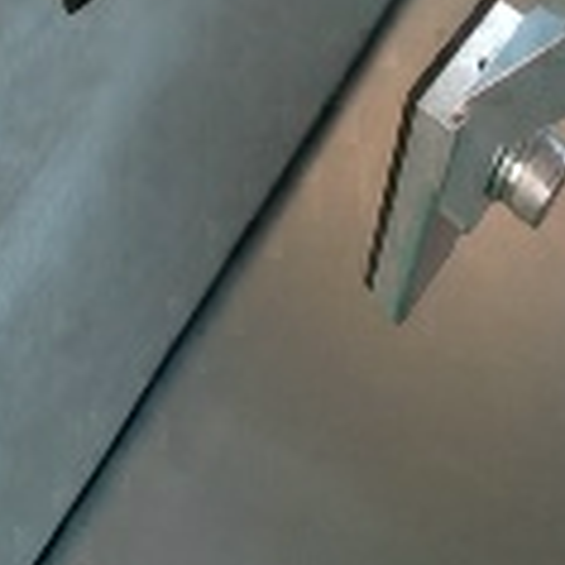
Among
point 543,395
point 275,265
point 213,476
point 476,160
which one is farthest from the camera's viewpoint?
point 275,265

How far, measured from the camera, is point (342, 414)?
0.291 m

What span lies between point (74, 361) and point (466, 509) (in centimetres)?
16.0

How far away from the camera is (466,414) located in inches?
10.85

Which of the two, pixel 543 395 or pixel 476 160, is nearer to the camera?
pixel 476 160

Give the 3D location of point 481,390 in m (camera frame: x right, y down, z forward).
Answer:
(0.070, 0.029, 0.278)

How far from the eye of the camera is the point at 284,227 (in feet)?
1.107

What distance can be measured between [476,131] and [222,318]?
0.225m

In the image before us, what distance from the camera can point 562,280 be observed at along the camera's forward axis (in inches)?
11.25

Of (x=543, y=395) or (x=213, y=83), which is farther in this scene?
(x=213, y=83)

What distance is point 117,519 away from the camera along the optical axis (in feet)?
0.991

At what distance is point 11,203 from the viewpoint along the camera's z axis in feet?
1.011

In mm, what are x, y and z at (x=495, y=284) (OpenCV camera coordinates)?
(79, 1, 293)

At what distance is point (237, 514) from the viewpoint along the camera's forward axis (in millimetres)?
287

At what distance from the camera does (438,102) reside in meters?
0.111

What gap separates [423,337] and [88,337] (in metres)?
0.137

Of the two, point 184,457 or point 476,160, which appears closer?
point 476,160

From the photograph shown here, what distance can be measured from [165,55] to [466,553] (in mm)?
199

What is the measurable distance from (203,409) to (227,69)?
0.383 feet

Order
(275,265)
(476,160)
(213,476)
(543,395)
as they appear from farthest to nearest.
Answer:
(275,265) → (213,476) → (543,395) → (476,160)

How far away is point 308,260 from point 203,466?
0.262 ft

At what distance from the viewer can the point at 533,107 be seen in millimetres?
107

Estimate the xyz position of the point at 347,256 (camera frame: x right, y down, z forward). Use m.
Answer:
(0.026, -0.008, 0.321)
